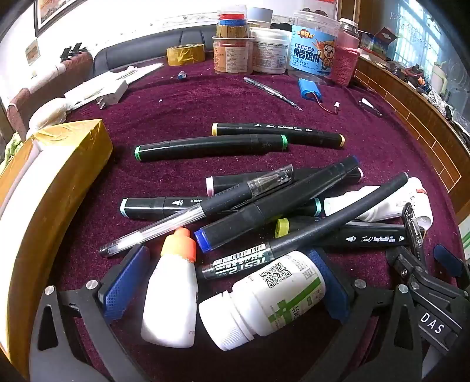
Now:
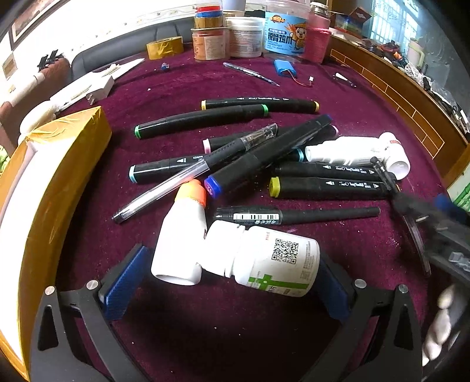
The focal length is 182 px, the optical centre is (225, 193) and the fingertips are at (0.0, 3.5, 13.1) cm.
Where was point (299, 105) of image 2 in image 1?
[323, 139]
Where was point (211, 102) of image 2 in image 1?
[224, 126]
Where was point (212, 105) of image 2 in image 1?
[224, 130]
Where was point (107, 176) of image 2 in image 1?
[101, 199]
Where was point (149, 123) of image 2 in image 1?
[152, 145]
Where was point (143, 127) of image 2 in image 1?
[144, 148]
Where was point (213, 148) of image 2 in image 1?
[216, 190]
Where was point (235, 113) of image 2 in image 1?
[249, 143]
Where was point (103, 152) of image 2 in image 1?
[102, 169]
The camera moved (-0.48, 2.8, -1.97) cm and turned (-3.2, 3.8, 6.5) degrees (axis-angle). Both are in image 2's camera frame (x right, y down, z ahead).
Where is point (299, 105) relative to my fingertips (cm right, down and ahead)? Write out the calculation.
Same point in image 1: (323, 139)
Lens distortion: too large to triangulate
Estimated depth ~ 18.8 cm
Right of the camera ~ 8.8 cm
Down from the camera ~ -10.6 cm
From the fingertips = (right, down, depth) - fingertips = (8.8, -10.6, 18.8) - (0.0, 3.5, 13.1) = (8.8, -14.1, 5.7) cm
If I closed now, would that point be between the fingertips? no
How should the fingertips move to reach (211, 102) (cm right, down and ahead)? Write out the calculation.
Same point in image 1: (224, 126)
Lens distortion: too large to triangulate
Estimated depth ~ 18.6 cm
Right of the camera ~ -1.6 cm
Down from the camera ~ -10.3 cm
From the fingertips = (right, down, depth) - fingertips = (-1.6, -10.3, 18.6) - (0.0, 3.5, 13.1) = (-1.6, -13.8, 5.5) cm
If I closed now, would that point be between the fingertips? no
